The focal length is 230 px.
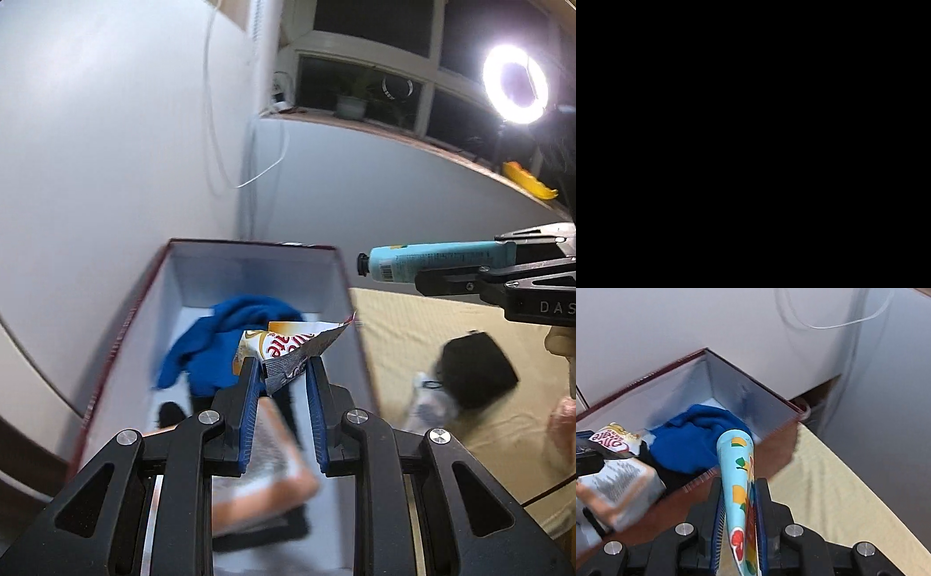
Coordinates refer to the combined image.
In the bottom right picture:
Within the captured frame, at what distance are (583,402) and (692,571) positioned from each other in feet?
1.003

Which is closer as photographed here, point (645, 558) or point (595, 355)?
point (645, 558)

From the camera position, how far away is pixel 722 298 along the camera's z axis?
0.958 ft

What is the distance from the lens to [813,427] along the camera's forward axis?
823 mm

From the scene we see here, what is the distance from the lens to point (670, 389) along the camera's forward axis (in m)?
0.330

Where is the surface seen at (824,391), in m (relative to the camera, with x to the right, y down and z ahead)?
(0.226, -0.128, 0.708)

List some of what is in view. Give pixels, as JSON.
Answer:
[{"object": "blue tube", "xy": [738, 465]}]

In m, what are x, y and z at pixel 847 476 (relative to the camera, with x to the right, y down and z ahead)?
(0.129, 0.062, 0.301)

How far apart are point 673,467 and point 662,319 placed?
191mm

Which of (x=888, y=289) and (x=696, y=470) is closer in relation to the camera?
(x=696, y=470)

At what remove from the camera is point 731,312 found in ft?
1.044

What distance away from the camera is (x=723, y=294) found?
11.30 inches

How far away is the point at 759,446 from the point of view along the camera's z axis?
21.9 cm

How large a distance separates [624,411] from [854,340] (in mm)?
562

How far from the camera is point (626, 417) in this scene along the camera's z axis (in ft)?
0.986

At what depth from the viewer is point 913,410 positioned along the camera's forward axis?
0.489 meters

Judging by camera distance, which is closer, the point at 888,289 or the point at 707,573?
the point at 707,573

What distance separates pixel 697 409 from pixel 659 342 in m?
0.109
